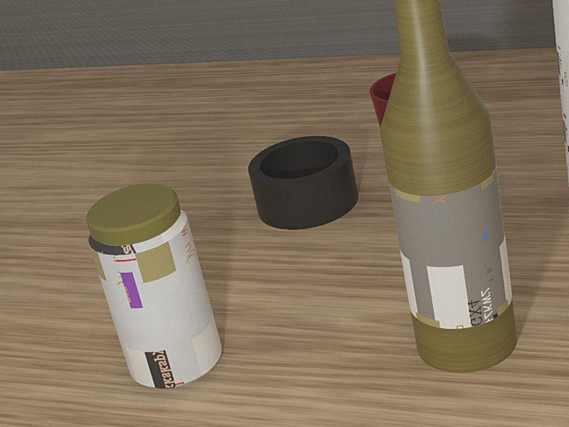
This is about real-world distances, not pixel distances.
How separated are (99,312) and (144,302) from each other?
178 mm

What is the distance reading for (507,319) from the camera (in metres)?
0.861

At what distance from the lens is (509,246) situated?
1.004 meters

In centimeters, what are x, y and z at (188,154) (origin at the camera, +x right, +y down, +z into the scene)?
(-10.5, -6.4, 129.2)

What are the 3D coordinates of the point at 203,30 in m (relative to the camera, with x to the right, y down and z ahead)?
(-0.104, -0.234, 1.508)

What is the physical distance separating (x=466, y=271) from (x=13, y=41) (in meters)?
0.985

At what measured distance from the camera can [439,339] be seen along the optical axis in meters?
0.857

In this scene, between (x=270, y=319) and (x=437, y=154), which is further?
(x=270, y=319)

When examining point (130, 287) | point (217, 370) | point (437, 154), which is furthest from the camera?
point (217, 370)

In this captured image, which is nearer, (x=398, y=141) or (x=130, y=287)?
(x=398, y=141)

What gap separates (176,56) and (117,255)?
727 mm

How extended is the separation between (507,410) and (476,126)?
0.657 ft

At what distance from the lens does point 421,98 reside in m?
0.776

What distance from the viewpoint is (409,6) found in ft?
2.482

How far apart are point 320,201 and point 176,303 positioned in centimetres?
24.8

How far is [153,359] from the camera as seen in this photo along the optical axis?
0.899 metres

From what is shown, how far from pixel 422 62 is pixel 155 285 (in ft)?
0.846

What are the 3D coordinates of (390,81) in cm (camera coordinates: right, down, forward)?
(9.9, -12.4, 110.7)

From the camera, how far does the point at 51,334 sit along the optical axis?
1.022 m

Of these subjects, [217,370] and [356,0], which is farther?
[356,0]

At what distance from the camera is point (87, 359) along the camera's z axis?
3.206ft

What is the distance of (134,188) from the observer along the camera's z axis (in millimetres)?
902

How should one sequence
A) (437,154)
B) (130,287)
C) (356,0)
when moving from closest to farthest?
(437,154)
(130,287)
(356,0)
